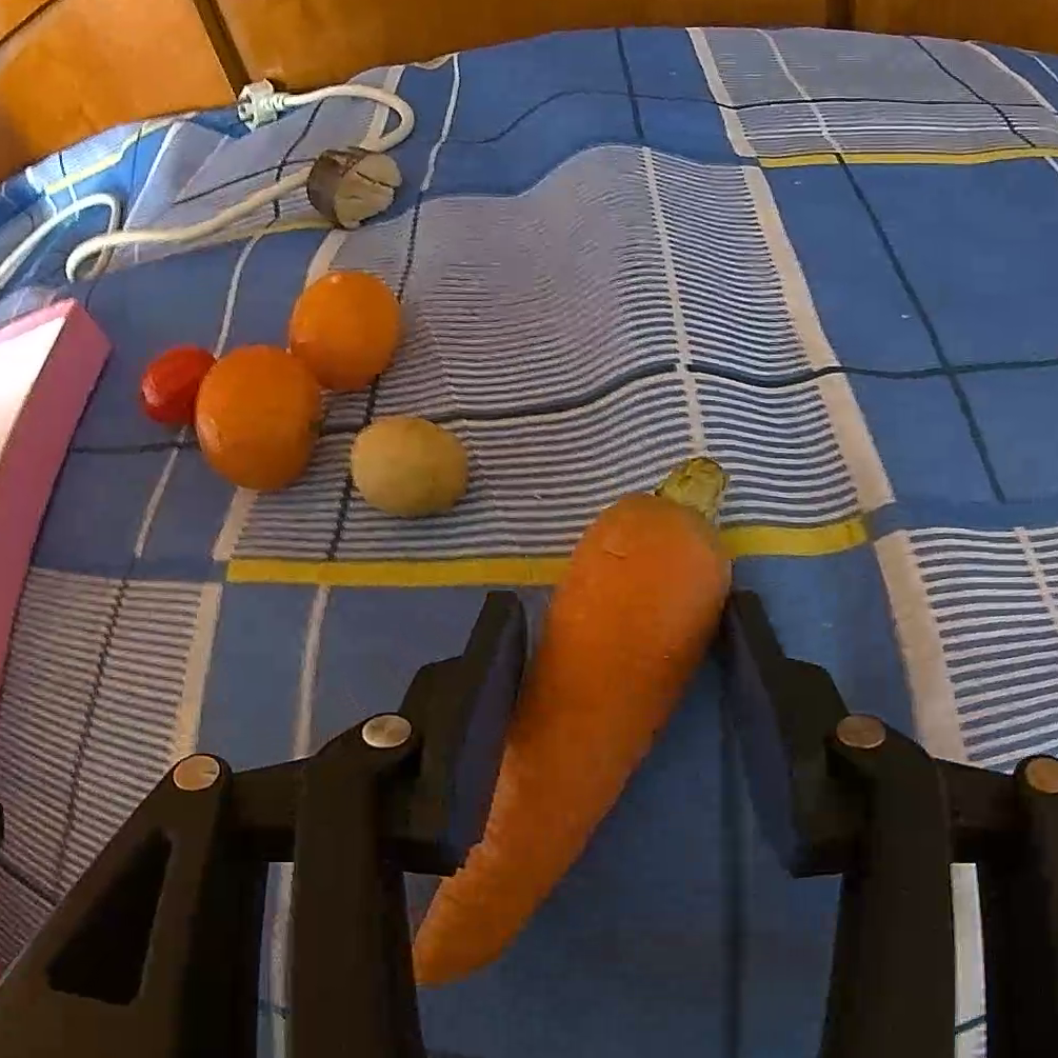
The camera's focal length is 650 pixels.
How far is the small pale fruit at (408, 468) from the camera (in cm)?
15.8
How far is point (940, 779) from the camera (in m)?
0.064
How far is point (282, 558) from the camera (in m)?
0.150
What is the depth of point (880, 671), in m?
0.116
